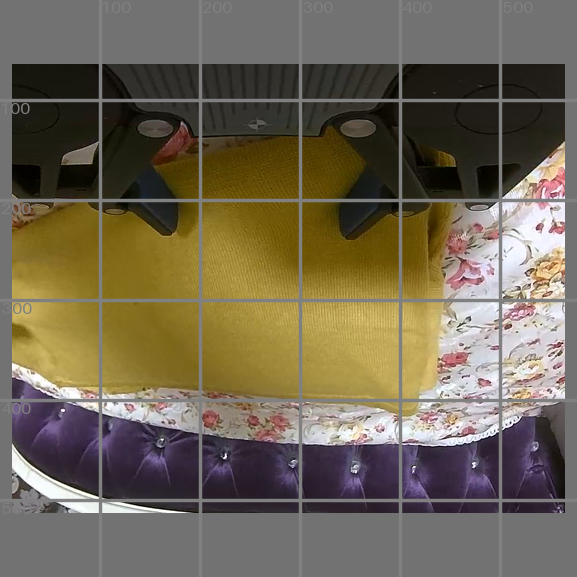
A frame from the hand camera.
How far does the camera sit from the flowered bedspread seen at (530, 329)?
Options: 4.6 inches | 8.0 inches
8.0 inches
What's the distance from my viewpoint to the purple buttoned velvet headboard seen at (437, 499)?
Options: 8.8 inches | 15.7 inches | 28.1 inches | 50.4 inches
15.7 inches
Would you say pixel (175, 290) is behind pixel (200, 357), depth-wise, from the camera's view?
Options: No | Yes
No
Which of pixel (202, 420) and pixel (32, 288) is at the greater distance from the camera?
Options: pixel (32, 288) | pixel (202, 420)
pixel (202, 420)
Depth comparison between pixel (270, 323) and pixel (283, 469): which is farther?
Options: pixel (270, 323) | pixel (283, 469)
pixel (283, 469)
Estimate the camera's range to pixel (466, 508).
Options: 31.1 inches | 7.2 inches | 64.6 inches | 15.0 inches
15.0 inches
